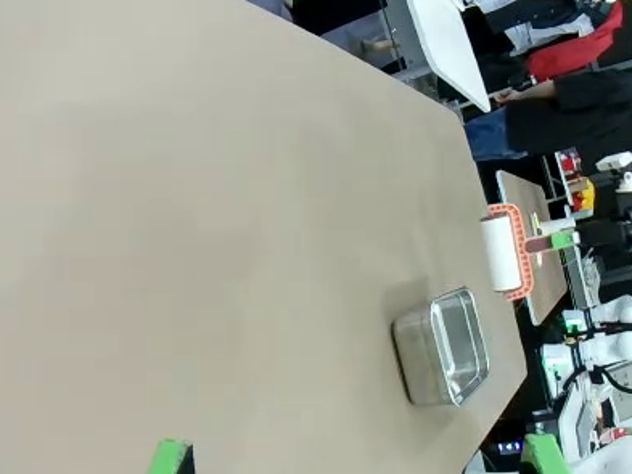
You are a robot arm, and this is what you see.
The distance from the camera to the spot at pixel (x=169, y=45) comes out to 17.7 in.
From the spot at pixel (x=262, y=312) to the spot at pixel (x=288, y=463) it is 4.8 in.
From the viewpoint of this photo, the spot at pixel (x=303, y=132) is 23.8 in away.
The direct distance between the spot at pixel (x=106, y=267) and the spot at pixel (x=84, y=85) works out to 4.9 in.
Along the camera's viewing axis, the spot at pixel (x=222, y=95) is 19.5 in out.
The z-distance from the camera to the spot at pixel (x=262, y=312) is 18.1 in.
